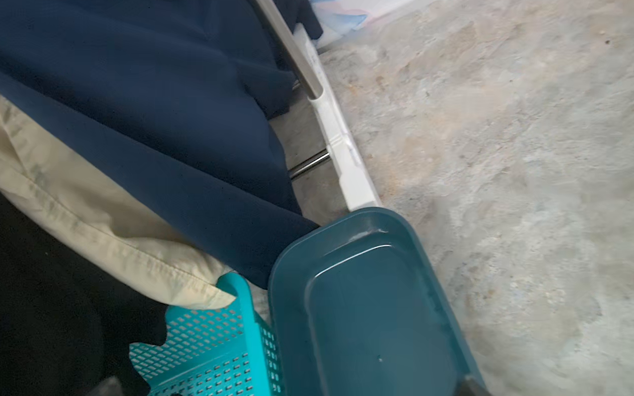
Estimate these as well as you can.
Tell me how far into the scene the dark teal tray near 366,322 sits, measured from the camera.
a. 732 mm
b. 364 mm
c. 181 mm
b
From the camera, how far is pixel 70,117?
a. 298 mm
b. 175 mm
b
how far is it the dark teal tray near 366,322 to pixel 502,338
a. 126 mm
b. 69 mm
a
Distance of pixel 396,223 from the lens?
a. 164 mm
b. 345 mm
b
Out of pixel 356,124 and pixel 502,338, which one is the farther away?
a. pixel 356,124
b. pixel 502,338
a
How far is pixel 373,286 from where the picture was taken?
a. 221 mm
b. 377 mm
b
